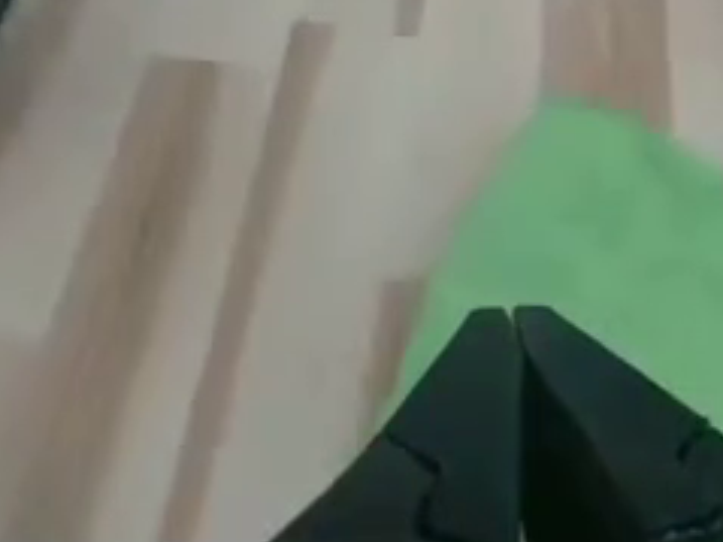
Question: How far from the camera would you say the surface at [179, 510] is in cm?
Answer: 24.7 centimeters.

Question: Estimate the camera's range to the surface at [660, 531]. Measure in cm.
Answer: 6.1 centimeters.

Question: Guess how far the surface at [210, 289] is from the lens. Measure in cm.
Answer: 28.1 centimeters.

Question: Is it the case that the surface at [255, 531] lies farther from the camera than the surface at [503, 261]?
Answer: Nope.

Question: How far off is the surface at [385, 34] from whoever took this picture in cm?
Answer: 34.2 centimeters.

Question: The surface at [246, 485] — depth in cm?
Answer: 25.1 centimeters.

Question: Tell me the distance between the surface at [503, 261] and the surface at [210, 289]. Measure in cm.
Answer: 8.6 centimeters.

